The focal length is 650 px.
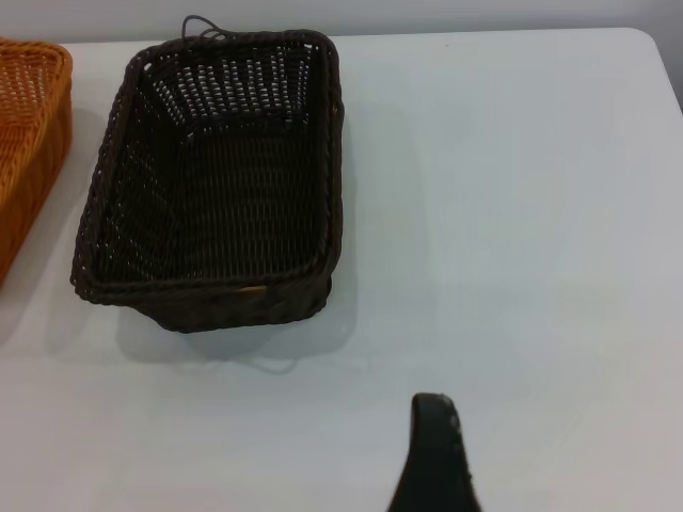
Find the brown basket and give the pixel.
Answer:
[26,139]

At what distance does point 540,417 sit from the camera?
481 mm

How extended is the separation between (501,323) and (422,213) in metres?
0.125

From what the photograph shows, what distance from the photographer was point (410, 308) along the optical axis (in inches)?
21.07

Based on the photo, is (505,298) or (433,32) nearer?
(505,298)

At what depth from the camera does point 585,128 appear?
0.632 m

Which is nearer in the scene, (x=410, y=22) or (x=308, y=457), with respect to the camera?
(x=308, y=457)

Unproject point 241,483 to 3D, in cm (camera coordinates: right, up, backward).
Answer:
(-6.7, -15.9, -46.6)

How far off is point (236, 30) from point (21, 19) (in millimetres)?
250

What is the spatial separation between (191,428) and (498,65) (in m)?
0.476

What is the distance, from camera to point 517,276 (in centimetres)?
54.6

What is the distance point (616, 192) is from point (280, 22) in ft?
1.365

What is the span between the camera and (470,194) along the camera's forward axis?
1.955 feet

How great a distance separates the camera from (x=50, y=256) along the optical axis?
582 millimetres

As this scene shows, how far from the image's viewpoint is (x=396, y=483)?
0.459 meters

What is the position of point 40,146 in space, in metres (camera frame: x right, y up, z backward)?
(-0.256, 0.100, -0.568)

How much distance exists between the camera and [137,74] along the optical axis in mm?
579
